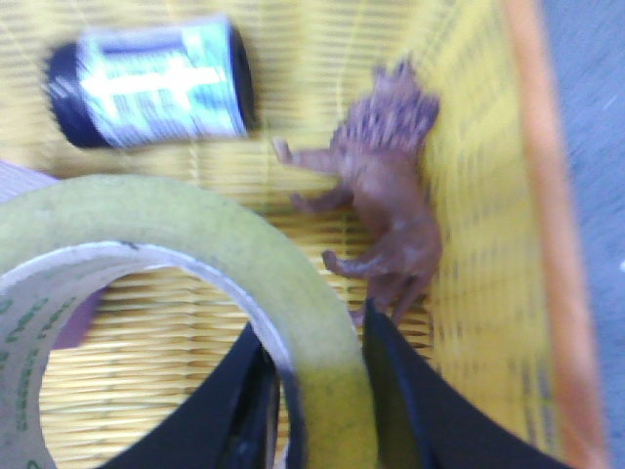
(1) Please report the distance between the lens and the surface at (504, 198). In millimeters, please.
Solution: 185 mm
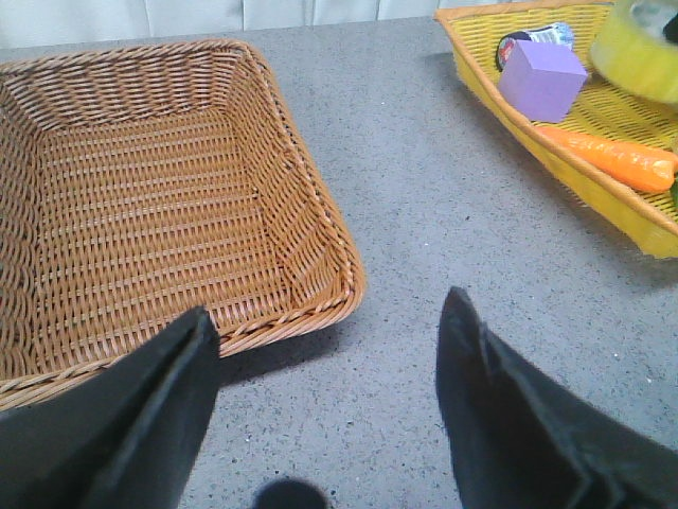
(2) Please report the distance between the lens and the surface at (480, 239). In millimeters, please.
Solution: 446 mm
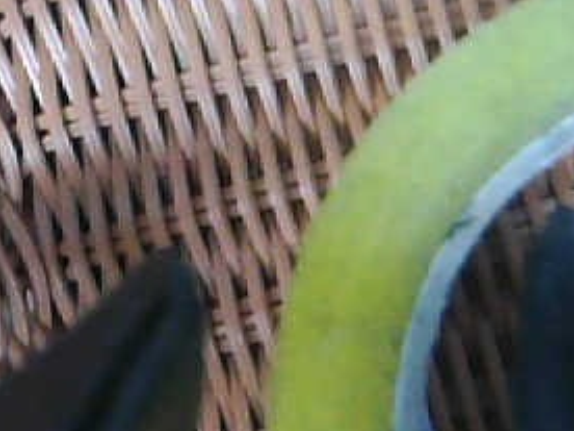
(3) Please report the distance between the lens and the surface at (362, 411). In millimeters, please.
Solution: 122 mm
